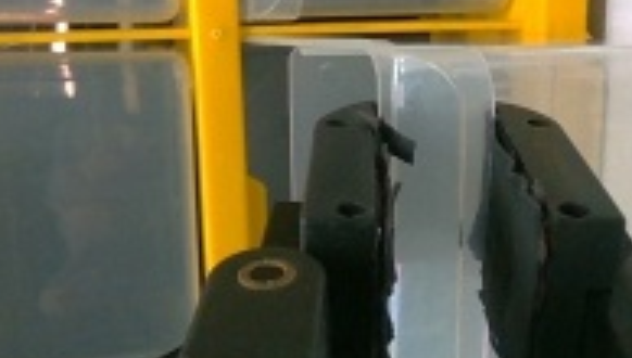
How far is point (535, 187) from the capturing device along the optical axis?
0.077 m

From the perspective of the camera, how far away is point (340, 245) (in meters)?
0.076

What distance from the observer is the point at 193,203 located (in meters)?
0.191

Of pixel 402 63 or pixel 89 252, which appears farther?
pixel 89 252

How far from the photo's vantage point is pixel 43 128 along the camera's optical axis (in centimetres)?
17.7

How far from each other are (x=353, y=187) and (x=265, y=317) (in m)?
0.021

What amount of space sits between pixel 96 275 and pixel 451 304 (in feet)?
0.409

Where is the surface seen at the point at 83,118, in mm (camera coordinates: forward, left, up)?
(179, 57, 15)

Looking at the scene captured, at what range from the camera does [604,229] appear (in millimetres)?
70

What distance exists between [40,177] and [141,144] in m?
0.025

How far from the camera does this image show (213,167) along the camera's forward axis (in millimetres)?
186

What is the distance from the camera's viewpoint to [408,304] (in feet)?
0.291

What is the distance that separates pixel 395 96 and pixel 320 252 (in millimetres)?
23

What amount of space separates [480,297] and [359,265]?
0.021 meters

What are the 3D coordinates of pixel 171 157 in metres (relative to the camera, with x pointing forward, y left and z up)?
(0.187, 0.037, 0.006)

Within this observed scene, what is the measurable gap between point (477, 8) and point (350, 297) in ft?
0.472

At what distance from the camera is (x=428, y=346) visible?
3.53 inches

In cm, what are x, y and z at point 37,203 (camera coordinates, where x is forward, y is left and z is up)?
(18.1, 6.9, -0.6)

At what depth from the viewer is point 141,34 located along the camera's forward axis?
0.581ft

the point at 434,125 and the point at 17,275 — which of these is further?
the point at 17,275

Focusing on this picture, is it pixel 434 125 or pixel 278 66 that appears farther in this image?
pixel 278 66
